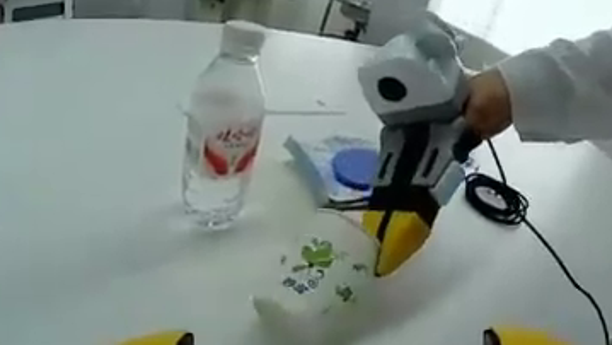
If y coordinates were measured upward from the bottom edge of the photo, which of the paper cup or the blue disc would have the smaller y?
the paper cup
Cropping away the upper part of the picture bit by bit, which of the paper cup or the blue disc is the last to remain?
the paper cup
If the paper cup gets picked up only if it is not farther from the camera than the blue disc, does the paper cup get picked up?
yes
